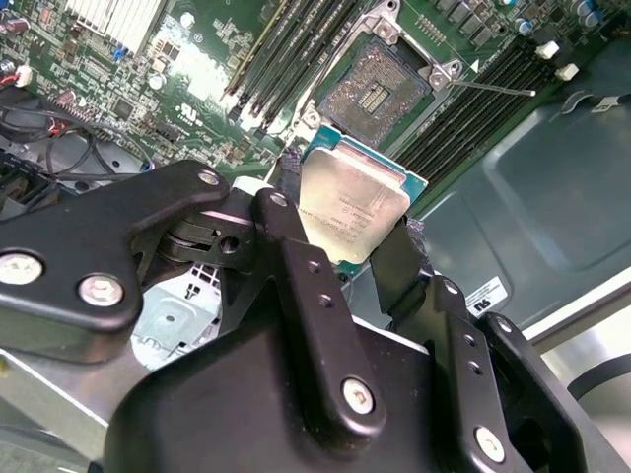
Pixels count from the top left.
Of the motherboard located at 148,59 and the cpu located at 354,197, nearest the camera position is the cpu.
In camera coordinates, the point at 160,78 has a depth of 0.258 m.
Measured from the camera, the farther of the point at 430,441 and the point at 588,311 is the point at 588,311.
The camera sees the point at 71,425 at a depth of 0.058 m.
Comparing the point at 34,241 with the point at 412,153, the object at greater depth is the point at 412,153.
